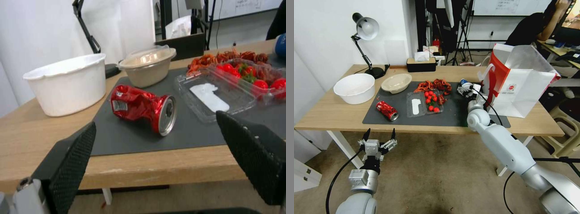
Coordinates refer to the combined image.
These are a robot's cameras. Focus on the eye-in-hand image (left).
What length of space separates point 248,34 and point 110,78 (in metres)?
2.909

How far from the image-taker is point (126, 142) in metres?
0.243

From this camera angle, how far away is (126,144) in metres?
0.240

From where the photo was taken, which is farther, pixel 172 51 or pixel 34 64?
pixel 34 64

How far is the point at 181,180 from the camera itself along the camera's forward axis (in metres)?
0.185

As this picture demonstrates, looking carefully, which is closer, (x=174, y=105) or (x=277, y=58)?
(x=174, y=105)

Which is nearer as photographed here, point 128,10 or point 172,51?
point 172,51

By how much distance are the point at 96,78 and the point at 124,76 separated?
0.208 metres

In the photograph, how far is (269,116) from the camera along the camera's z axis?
235 millimetres

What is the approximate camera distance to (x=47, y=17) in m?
0.757

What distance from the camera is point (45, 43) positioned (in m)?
0.800

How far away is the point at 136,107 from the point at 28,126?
12.05 inches

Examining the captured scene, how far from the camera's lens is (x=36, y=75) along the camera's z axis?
1.403 ft

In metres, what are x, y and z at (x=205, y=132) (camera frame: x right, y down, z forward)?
(0.099, 0.029, 0.228)

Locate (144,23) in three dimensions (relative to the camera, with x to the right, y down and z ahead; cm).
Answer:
(1.1, -31.1, 70.7)

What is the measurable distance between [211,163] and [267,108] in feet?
0.528

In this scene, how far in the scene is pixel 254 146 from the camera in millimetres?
75
